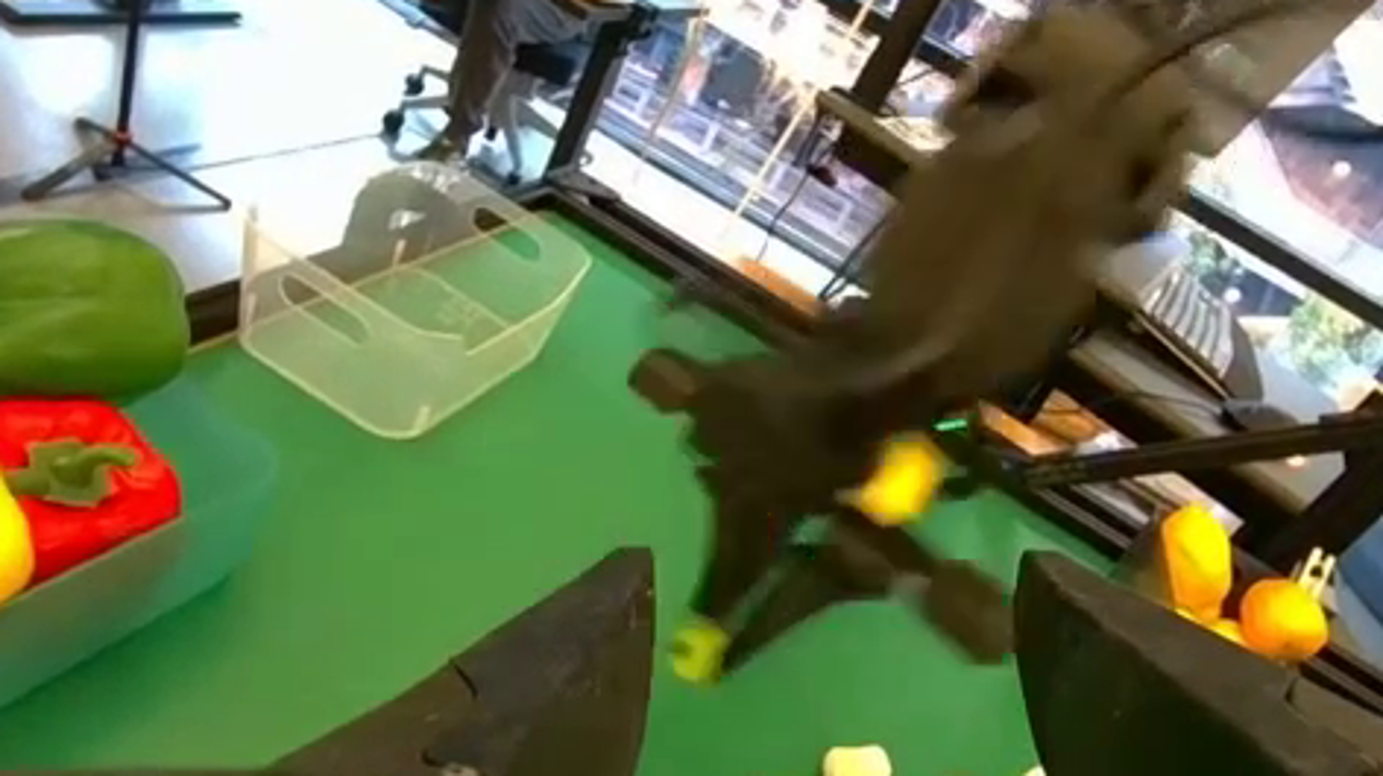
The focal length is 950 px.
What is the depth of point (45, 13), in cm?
244.7
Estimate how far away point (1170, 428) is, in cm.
107.5
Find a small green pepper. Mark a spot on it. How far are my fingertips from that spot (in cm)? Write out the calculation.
Where the fingertips would meet: at (817, 605), depth ≈ 11.0 cm
Small green pepper: at (48, 303), depth ≈ 34.4 cm
Ahead = object depth - fingertip depth = 34.4 - 11.0 = 23.4 cm
Right of the fingertips ≈ -26.0 cm
Down from the fingertips ≈ -6.9 cm
Distance = √(ahead² + right² + down²) = √(23.4² + (-26.0)² + (-6.9)²) = 35.7 cm
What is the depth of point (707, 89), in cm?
347.8
